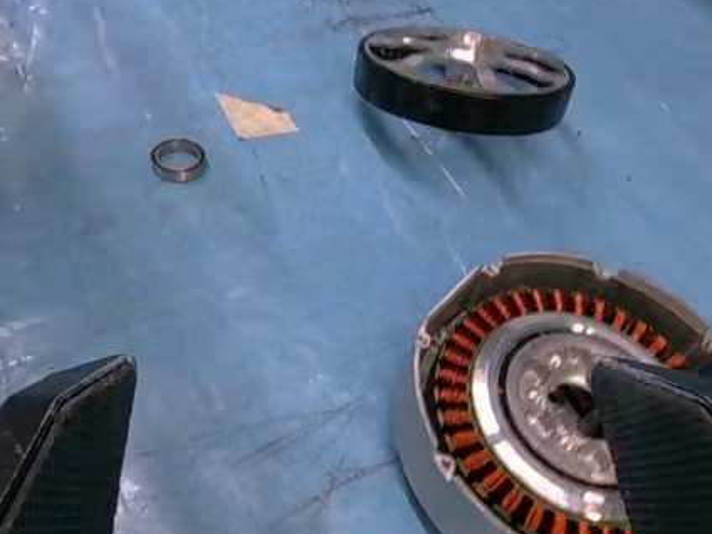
Tell me if pixel (445, 79) is nearer to the camera than 500mm.
a. Yes b. No
-> a
Tell me if pixel (664, 491) is nearer to the camera than 40mm.
a. No b. Yes
-> a
Tell me if pixel (261, 509) is nearer to the camera than 300mm.
a. No b. Yes
-> b
Tell me if pixel (600, 44) is nearer to the camera than 200mm.
a. Yes b. No
-> b
